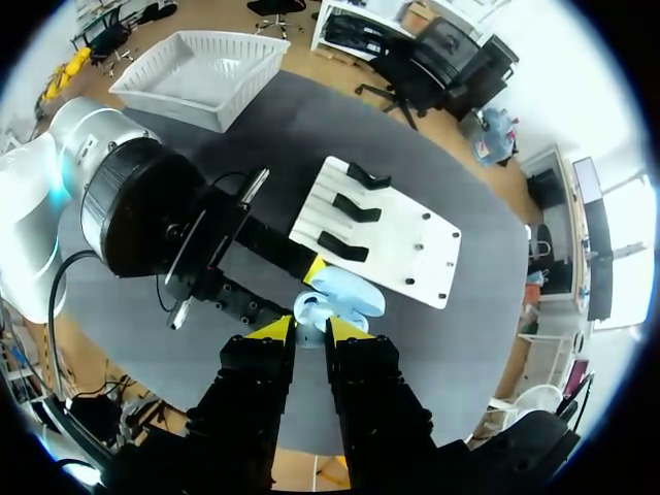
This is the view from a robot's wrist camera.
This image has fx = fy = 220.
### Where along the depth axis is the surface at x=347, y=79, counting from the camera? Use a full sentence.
From the lens, the surface at x=347, y=79 is about 138.2 centimetres away.

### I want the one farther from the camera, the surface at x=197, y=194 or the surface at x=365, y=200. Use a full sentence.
Of the surface at x=197, y=194 and the surface at x=365, y=200, the more remote from the camera is the surface at x=365, y=200.

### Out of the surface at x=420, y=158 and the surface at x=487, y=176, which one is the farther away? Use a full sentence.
As for the surface at x=420, y=158 and the surface at x=487, y=176, the farther away is the surface at x=487, y=176.

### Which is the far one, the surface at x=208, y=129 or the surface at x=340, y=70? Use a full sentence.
Out of the surface at x=208, y=129 and the surface at x=340, y=70, the one further from the camera is the surface at x=340, y=70.

